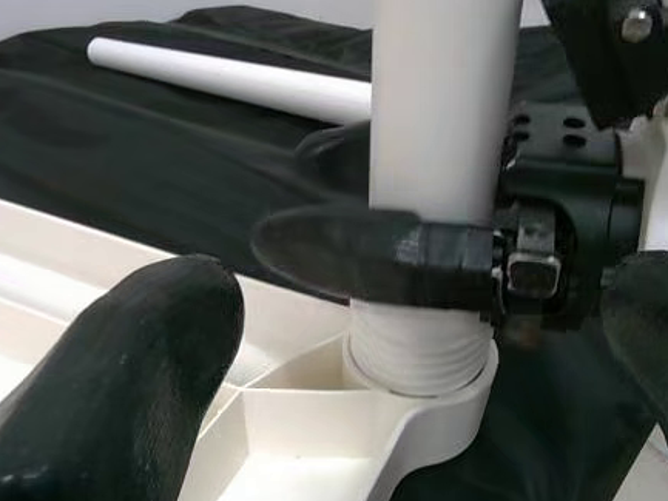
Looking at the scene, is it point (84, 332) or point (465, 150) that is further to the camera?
point (465, 150)

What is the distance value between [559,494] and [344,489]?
0.239 feet

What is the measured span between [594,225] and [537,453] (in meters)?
0.10

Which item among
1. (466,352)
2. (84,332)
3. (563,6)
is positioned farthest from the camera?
(466,352)

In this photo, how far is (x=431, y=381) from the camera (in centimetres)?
19.9

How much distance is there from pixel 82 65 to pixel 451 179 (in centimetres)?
46.5

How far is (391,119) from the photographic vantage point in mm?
162

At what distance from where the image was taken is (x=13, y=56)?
53.7 cm

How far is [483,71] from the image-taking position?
0.15 m

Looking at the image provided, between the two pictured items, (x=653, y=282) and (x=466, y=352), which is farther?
(x=466, y=352)

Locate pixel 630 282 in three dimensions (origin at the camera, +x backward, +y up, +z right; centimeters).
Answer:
(-9.3, -0.5, 4.5)

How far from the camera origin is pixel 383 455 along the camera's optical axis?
0.20 m

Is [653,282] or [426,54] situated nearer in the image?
[653,282]

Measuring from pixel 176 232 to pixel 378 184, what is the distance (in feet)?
0.60

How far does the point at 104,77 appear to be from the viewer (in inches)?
20.09

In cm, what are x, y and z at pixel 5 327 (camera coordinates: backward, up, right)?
(-25.0, -2.9, -12.4)

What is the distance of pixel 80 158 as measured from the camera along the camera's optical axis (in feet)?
1.31

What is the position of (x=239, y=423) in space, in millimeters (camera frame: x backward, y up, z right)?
(-202, -54, -29)

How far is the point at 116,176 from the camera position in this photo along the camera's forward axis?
382 millimetres

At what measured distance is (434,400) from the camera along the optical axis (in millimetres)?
203

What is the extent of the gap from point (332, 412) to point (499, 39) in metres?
0.12

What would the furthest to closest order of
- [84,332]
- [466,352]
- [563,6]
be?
[466,352], [563,6], [84,332]

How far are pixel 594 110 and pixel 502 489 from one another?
0.13 m
